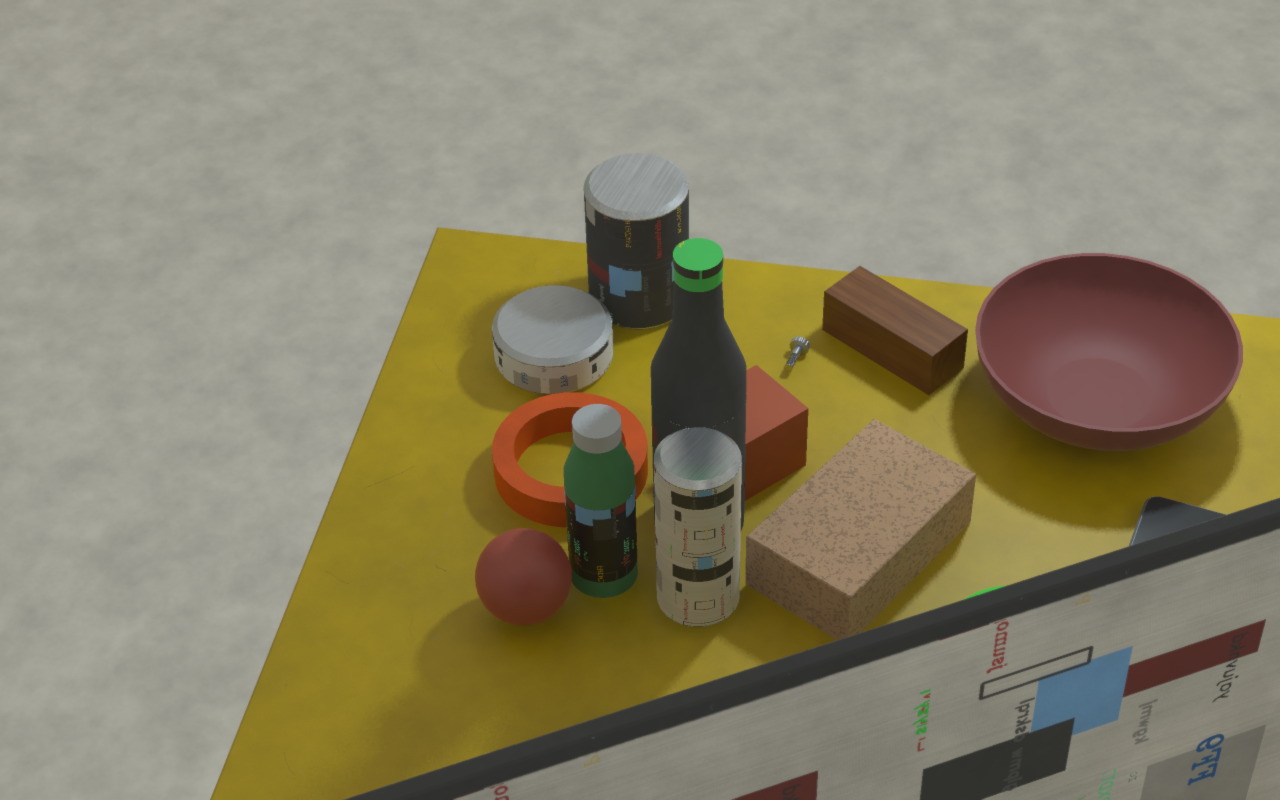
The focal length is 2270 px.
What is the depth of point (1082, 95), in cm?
328.5
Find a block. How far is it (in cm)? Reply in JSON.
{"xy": [894, 330], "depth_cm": 158.5}
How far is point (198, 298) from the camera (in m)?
3.004
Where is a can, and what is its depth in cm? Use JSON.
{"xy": [697, 526], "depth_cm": 137.3}
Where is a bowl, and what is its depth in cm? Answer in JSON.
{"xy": [1107, 350], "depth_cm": 161.4}
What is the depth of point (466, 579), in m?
1.477
